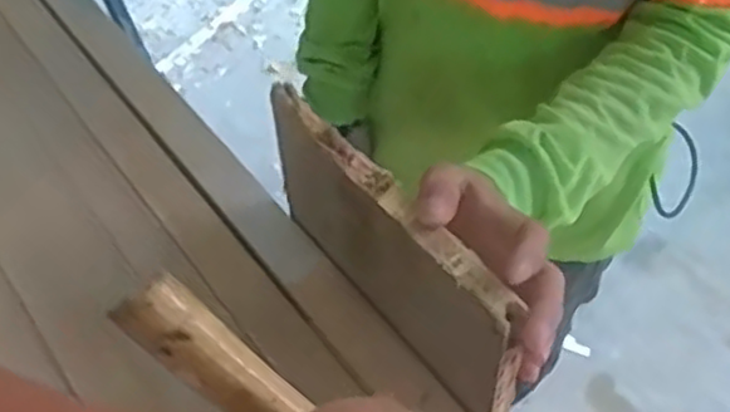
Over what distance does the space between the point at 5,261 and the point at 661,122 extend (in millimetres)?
504

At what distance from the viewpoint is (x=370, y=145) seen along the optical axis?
0.91 metres

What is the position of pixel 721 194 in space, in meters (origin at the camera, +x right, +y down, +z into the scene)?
(0.798, -0.026, 1.808)

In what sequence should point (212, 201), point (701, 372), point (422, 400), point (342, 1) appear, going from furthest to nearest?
point (701, 372) > point (342, 1) > point (212, 201) > point (422, 400)

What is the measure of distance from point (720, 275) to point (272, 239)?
1.36 meters

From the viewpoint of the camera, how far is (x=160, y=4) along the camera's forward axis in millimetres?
2263

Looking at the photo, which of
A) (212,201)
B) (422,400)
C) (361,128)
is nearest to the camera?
(422,400)

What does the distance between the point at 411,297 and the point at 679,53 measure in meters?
0.29

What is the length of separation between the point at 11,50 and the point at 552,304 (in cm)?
57.3

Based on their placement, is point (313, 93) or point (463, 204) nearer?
point (463, 204)

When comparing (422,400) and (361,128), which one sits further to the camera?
(361,128)

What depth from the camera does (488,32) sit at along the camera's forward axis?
27.20 inches

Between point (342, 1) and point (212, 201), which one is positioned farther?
point (342, 1)

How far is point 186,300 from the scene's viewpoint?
301 millimetres

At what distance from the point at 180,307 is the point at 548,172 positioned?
0.34 m

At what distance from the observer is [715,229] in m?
1.78

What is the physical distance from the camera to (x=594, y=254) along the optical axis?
2.680 ft

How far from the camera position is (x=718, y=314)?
1.61 meters

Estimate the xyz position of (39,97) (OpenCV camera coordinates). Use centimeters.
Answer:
(-28.1, -9.4, 72.4)

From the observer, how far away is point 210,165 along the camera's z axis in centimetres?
69.2

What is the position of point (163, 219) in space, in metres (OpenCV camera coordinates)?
(-0.157, 0.010, 0.651)

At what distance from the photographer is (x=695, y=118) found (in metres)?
1.90

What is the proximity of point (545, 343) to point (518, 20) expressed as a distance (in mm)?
324
